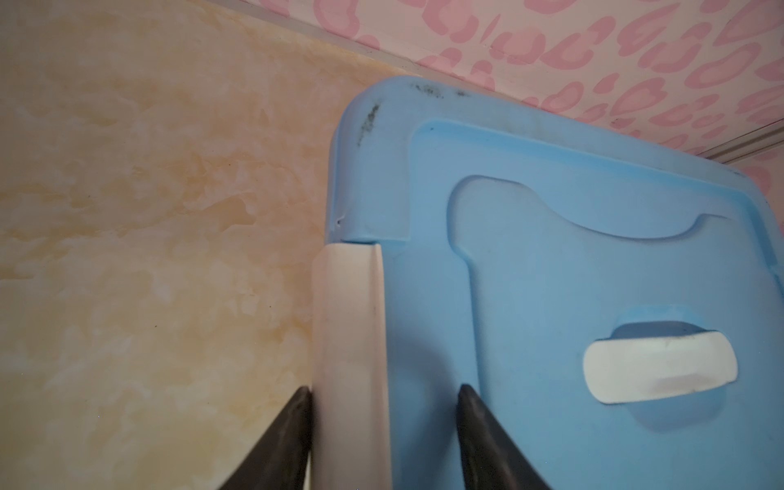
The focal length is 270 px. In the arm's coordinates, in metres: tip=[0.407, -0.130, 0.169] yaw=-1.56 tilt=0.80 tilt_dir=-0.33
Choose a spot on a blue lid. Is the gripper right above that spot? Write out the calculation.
Blue lid: at (556, 233)
Where the gripper would land: (379, 403)
Offset right in the image ≈ 0.088 m
Offset up in the image ≈ 0.063 m
Image right, in the arm's axes = (cos(yaw), sin(yaw)) = (cos(-1.56), sin(-1.56)) = (0.011, -1.000)
Image up, in the arm's axes = (-sin(yaw), cos(yaw)) = (1.000, 0.011)
Move = offset right * image right + offset up * image up = 0.088 * (0.011, -1.000) + 0.063 * (1.000, 0.011) = (0.064, -0.087) m
New position = tip + move = (0.407, -0.130) + (0.064, -0.087) = (0.471, -0.217) m
Length of the move = sqrt(0.064^2 + (-0.087)^2) = 0.108 m
Lined up (within 0.02 m)? 0.108 >= 0.02, so no
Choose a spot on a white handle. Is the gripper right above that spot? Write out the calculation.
White handle: at (633, 370)
Where the gripper would land: (379, 403)
Offset right in the image ≈ 0.120 m
Offset up in the image ≈ 0.005 m
Image right, in the arm's axes = (cos(yaw), sin(yaw)) = (cos(-1.56), sin(-1.56)) = (0.011, -1.000)
Image up, in the arm's axes = (-sin(yaw), cos(yaw)) = (1.000, 0.011)
Move = offset right * image right + offset up * image up = 0.120 * (0.011, -1.000) + 0.005 * (1.000, 0.011) = (0.006, -0.120) m
New position = tip + move = (0.407, -0.130) + (0.006, -0.120) = (0.413, -0.250) m
Length of the move = sqrt(0.006^2 + (-0.120)^2) = 0.120 m
Lined up (within 0.02 m)? 0.120 >= 0.02, so no
